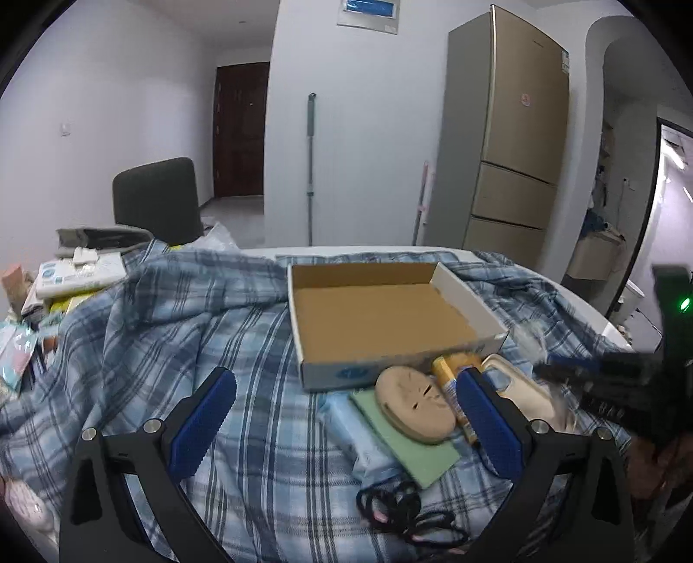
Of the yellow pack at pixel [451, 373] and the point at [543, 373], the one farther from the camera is the yellow pack at pixel [451, 373].
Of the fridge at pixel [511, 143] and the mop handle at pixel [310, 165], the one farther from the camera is the mop handle.
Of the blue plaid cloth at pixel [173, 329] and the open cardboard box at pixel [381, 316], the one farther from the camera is the open cardboard box.
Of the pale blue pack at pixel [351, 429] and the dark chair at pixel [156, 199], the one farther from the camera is the dark chair.
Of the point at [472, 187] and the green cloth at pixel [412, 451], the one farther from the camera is the point at [472, 187].
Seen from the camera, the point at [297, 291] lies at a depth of 14.6 inches.
